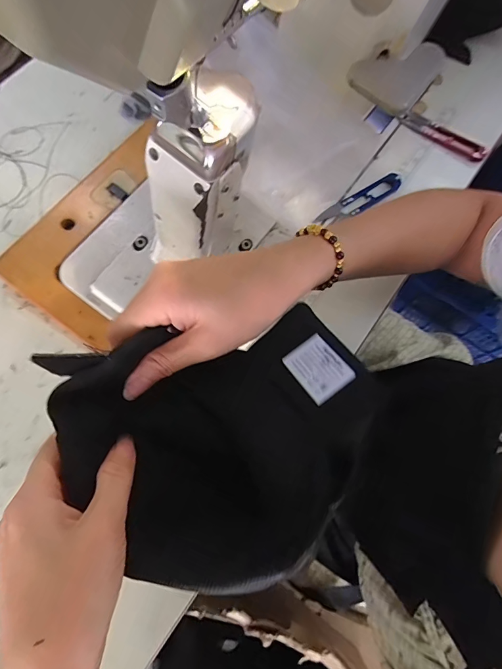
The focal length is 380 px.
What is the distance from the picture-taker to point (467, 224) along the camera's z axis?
30.8 centimetres

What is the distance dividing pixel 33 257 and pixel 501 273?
0.419 m

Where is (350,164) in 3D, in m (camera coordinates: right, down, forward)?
(0.109, -0.186, 0.411)

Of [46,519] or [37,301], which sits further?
[37,301]

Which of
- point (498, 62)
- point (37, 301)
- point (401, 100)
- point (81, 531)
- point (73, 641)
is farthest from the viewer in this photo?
point (498, 62)

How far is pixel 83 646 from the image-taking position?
0.159m

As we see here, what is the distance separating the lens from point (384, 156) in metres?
0.442

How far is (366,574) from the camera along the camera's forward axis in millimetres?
256

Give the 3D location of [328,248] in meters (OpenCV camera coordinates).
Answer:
(0.051, -0.056, 0.245)

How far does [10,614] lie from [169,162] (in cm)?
25.3

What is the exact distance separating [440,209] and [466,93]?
334mm

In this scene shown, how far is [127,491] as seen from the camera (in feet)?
0.654

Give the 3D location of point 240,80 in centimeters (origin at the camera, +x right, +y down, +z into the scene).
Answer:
(-0.7, -16.4, 24.2)

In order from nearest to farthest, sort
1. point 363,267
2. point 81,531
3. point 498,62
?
point 81,531, point 363,267, point 498,62

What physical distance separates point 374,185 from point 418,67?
125mm

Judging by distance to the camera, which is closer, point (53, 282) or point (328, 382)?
point (328, 382)

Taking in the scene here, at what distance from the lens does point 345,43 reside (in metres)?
0.411

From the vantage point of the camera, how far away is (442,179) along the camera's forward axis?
45.1cm

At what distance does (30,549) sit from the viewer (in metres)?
0.168

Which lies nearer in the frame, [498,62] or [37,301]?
[37,301]

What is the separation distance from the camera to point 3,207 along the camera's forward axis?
42.7cm

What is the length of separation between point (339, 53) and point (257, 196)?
20.0 centimetres
